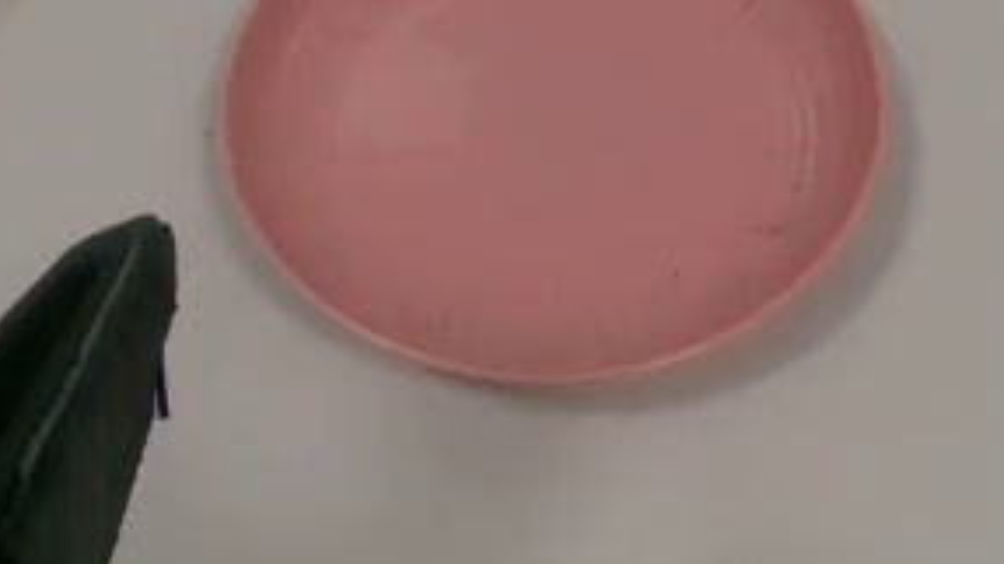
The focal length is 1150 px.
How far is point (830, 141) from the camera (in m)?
0.33
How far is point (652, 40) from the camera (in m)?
0.35
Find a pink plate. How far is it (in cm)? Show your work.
Location: (554, 106)
Edge pixels: (218, 115), (879, 115)
Span in pixels = 879 - 218 = 661 px
True span ≈ 18.4 cm
Depth = focal length × true span / span in pixels = 1150 × 18.4 / 661 = 32.0 cm
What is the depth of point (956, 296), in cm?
31.8
